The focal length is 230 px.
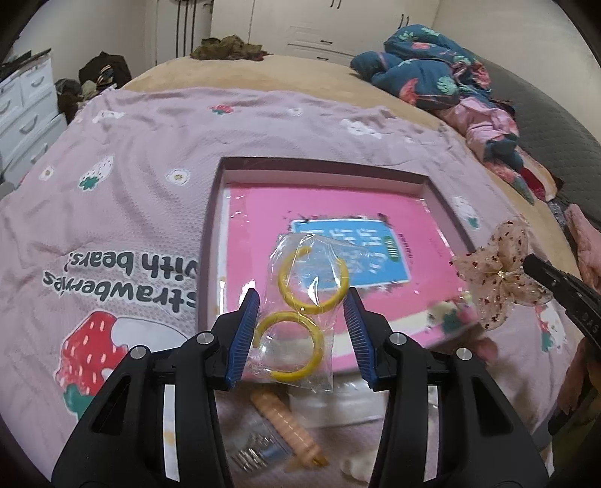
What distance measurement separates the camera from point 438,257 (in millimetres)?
263

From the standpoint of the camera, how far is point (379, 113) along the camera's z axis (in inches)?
19.31

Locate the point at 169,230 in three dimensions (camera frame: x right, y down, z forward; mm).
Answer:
(-132, -9, 207)

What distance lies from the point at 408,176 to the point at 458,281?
0.553 feet

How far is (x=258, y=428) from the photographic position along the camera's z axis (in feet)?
0.41

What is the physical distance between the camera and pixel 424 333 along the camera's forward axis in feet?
0.64

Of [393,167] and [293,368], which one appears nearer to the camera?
[293,368]

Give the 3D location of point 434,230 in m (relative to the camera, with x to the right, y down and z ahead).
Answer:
(0.193, -0.012, 0.293)

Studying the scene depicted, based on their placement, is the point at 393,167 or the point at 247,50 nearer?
the point at 393,167

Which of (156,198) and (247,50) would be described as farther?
(247,50)

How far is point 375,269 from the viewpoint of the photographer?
23.2 centimetres

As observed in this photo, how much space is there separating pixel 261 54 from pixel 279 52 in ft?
3.94

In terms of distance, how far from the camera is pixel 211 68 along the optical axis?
2.349 ft

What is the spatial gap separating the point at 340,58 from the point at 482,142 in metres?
2.14

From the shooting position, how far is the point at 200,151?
293 mm

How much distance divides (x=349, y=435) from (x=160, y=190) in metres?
0.31

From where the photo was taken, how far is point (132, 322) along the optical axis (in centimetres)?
14.8
